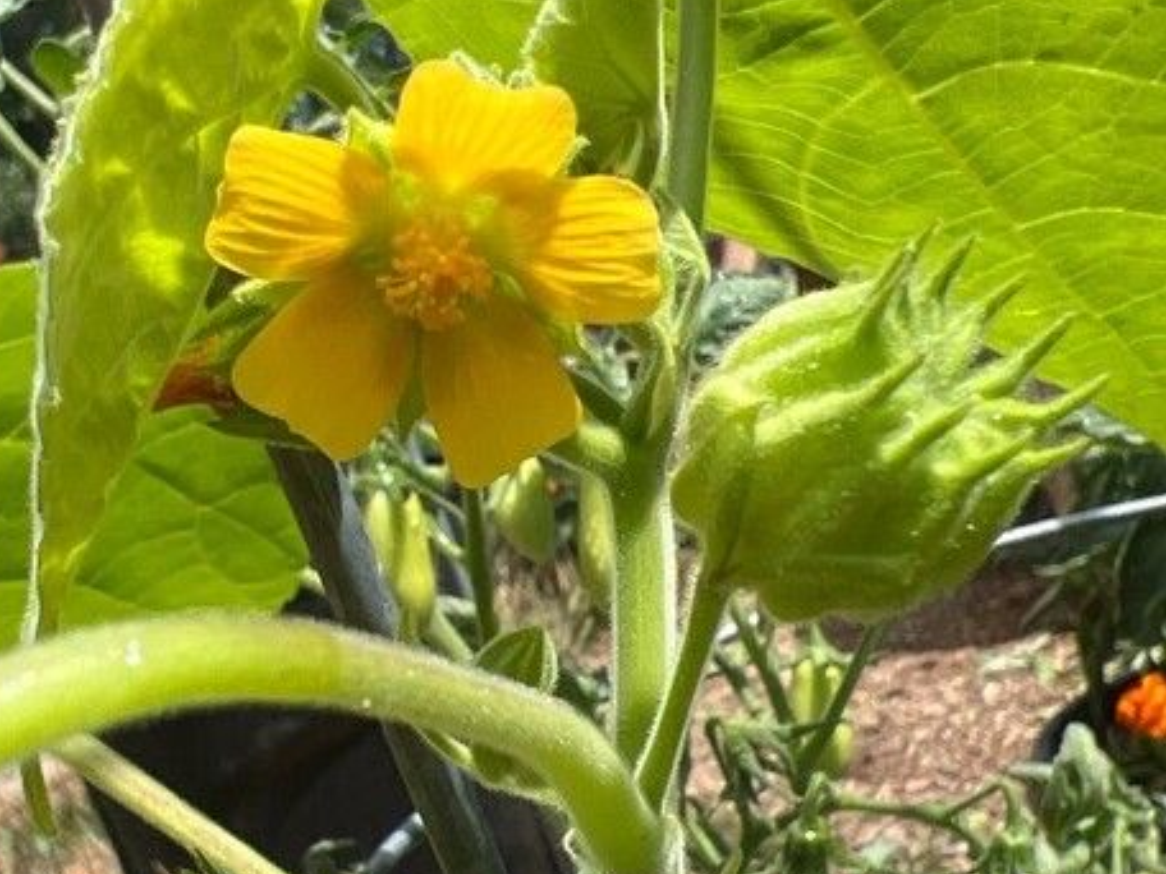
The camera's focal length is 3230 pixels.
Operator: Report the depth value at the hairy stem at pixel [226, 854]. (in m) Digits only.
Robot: 0.193
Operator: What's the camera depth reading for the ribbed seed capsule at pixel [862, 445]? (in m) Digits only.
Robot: 0.170
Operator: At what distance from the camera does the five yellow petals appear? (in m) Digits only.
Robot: 0.174
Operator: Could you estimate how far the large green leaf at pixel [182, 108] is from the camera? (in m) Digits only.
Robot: 0.160
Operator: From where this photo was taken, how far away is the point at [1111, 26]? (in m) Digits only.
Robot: 0.212
